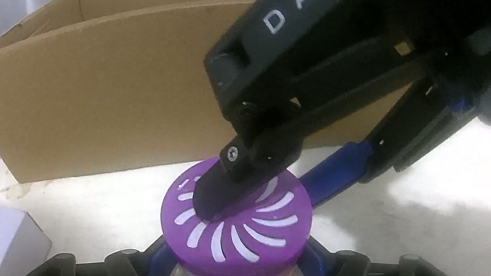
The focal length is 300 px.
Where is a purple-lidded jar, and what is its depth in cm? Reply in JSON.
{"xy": [249, 252], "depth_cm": 10.8}
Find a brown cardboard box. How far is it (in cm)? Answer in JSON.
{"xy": [99, 83], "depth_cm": 14.4}
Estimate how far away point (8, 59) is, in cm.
11.4
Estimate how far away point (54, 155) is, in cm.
18.0
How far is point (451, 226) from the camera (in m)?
0.173
